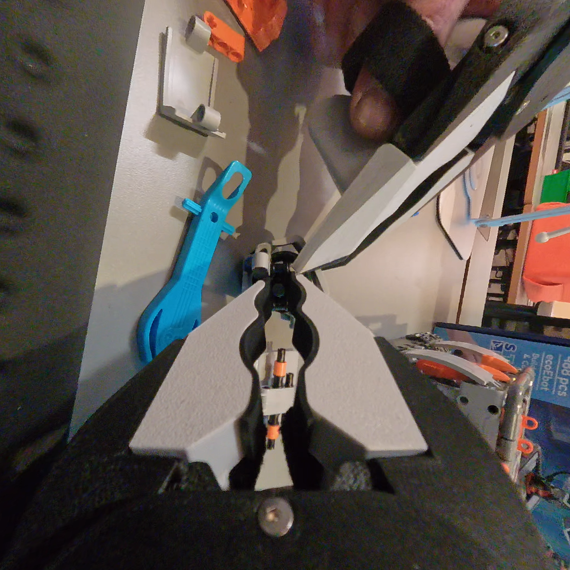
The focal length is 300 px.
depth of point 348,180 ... 13.4 cm.
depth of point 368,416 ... 6.8 cm.
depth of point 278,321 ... 19.1 cm.
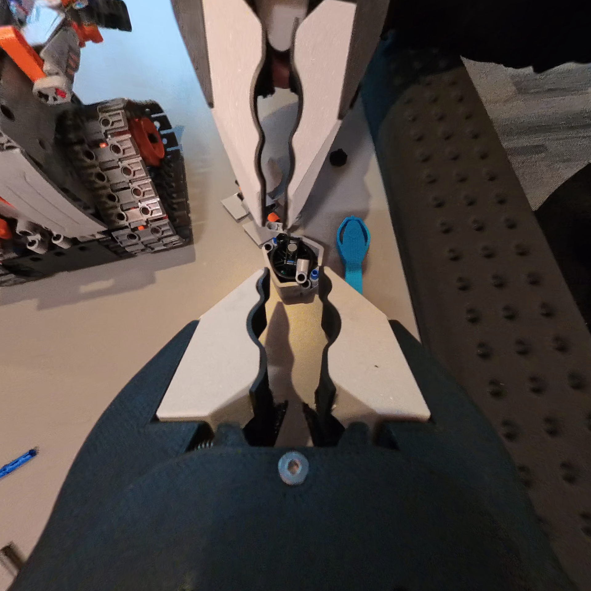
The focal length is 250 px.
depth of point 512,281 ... 16.4 cm.
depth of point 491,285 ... 16.4 cm.
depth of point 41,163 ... 11.9 cm.
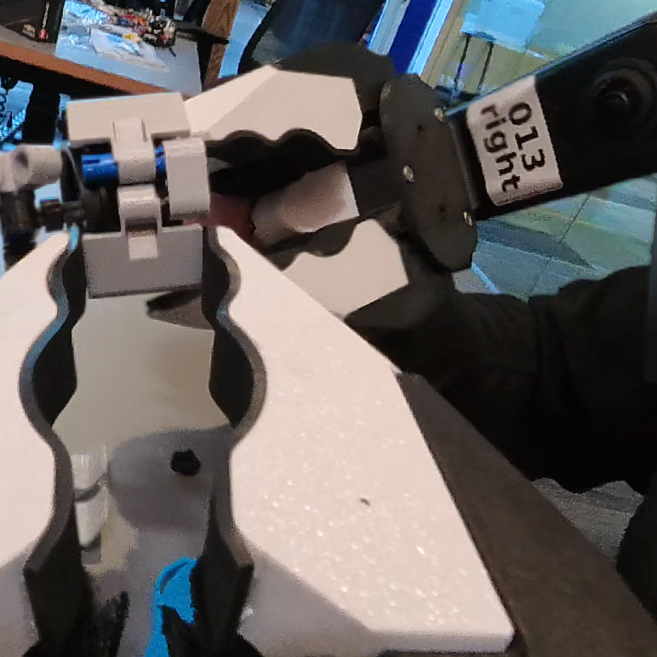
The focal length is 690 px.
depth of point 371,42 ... 501.3 cm.
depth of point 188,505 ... 33.2 cm.
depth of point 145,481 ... 33.4 cm.
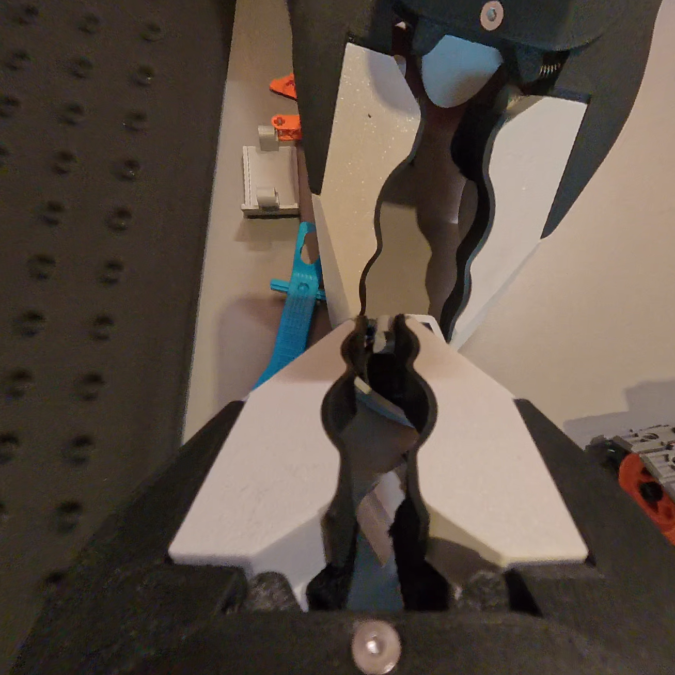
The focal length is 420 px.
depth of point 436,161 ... 20.6 cm.
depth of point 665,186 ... 20.5 cm.
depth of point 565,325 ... 18.5 cm.
